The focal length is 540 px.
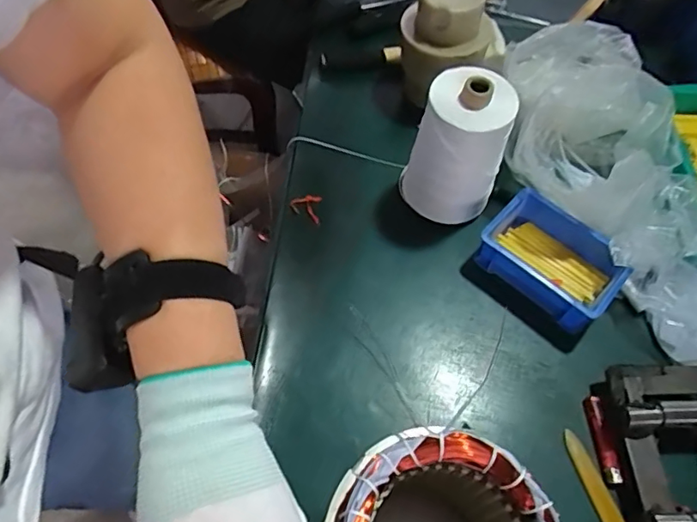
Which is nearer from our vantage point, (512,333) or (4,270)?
(4,270)

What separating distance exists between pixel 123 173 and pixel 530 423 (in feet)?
1.47

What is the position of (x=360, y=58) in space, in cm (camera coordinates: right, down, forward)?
(1.9, -30.4, 80.8)

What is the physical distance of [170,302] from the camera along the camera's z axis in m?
0.28

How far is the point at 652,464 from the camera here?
49.2 centimetres

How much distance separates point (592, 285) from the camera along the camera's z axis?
0.59 m

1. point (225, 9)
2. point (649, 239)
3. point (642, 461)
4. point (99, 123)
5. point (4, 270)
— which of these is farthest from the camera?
point (225, 9)

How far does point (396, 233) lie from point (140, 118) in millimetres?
399

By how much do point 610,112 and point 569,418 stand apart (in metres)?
0.35

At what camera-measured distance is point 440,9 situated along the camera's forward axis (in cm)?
60.8

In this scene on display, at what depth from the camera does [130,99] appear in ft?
0.93

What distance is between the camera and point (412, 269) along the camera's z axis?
2.047 ft

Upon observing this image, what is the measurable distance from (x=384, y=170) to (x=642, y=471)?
42.0cm

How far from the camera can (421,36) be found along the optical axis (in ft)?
2.15

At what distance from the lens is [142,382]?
272 mm

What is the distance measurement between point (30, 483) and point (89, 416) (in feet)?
0.63

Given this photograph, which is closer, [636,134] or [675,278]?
[675,278]

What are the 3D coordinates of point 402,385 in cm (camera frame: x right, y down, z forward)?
(5.5, 12.9, 55.5)

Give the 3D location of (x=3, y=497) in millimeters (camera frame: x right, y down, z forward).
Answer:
(-207, 142, 322)

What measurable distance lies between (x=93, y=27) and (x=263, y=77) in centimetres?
95.8

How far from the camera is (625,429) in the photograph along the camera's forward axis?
19.67 inches

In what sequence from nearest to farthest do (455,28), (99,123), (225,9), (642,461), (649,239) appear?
1. (99,123)
2. (642,461)
3. (649,239)
4. (455,28)
5. (225,9)

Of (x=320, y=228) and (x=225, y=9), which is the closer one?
(x=320, y=228)
